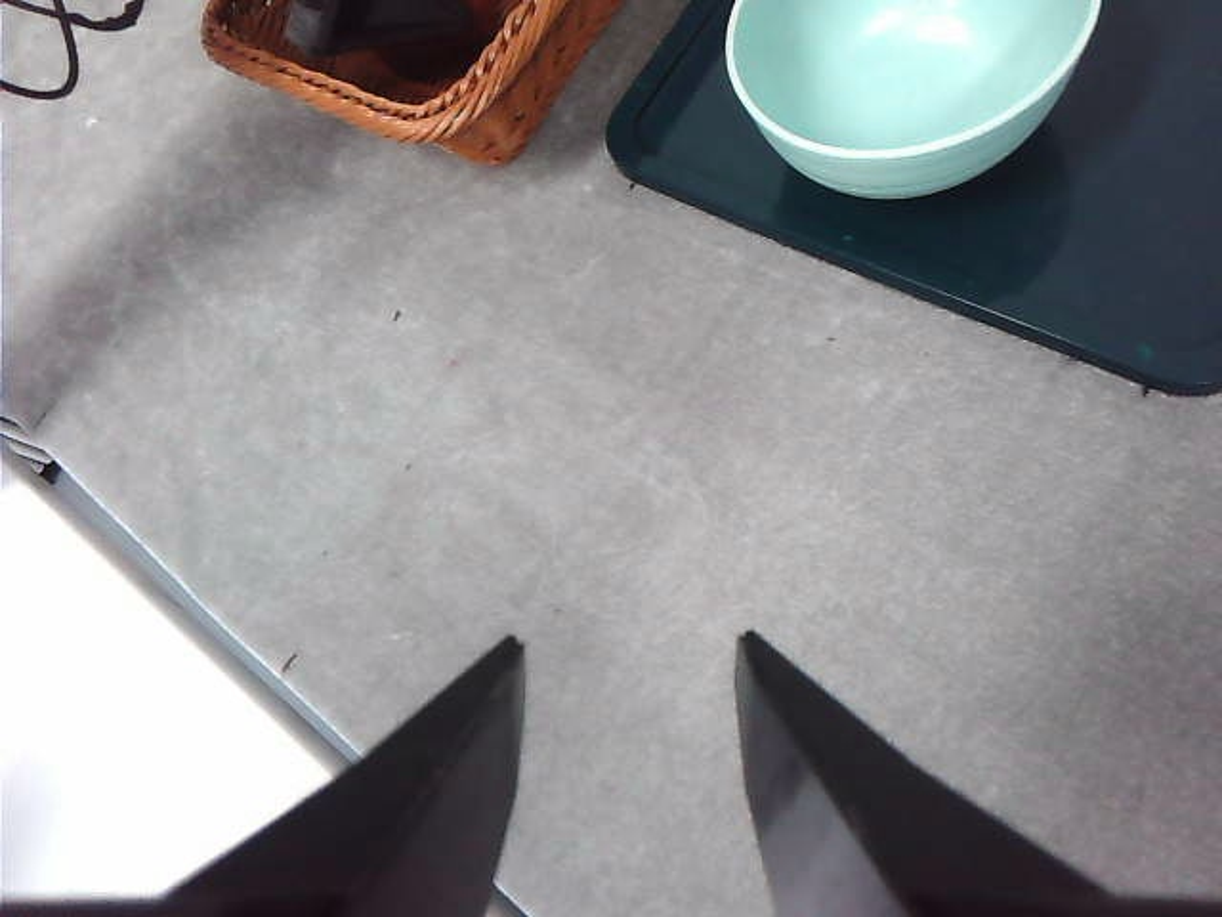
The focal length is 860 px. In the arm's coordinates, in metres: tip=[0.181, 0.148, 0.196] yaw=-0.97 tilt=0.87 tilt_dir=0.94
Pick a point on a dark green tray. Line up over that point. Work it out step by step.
Dark green tray: pixel (1083, 247)
Spot straight below the gripper: (829, 771)
Error right in the image ~ 0.105 m
Error up in the image ~ 0.168 m
Image right, in the arm's axes = (cos(yaw), sin(yaw)) = (cos(-0.97), sin(-0.97)) = (0.565, -0.825)
Image up, in the arm's axes = (-sin(yaw), cos(yaw)) = (0.825, 0.565)
Move = error right * image right + error up * image up = 0.105 * (0.565, -0.825) + 0.168 * (0.825, 0.565) = (0.198, 0.008) m
Goal = tip + move = (0.181, 0.148) + (0.198, 0.008) = (0.379, 0.156) m
Distance to move = sqrt(0.198**2 + 0.008**2) = 0.198 m
Lined up before the move (within 0.02 m)? 0.198 >= 0.02, so no
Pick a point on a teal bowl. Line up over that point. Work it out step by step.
Teal bowl: pixel (881, 96)
Spot straight below the gripper: (829, 771)
Error right in the image ~ 0.046 m
Error up in the image ~ 0.250 m
Image right, in the arm's axes = (cos(yaw), sin(yaw)) = (cos(-0.97), sin(-0.97)) = (0.565, -0.825)
Image up, in the arm's axes = (-sin(yaw), cos(yaw)) = (0.825, 0.565)
Move = error right * image right + error up * image up = 0.046 * (0.565, -0.825) + 0.250 * (0.825, 0.565) = (0.232, 0.103) m
Goal = tip + move = (0.181, 0.148) + (0.232, 0.103) = (0.413, 0.251) m
Distance to move = sqrt(0.232**2 + 0.103**2) = 0.254 m
Lined up before the move (within 0.02 m)? 0.254 >= 0.02, so no
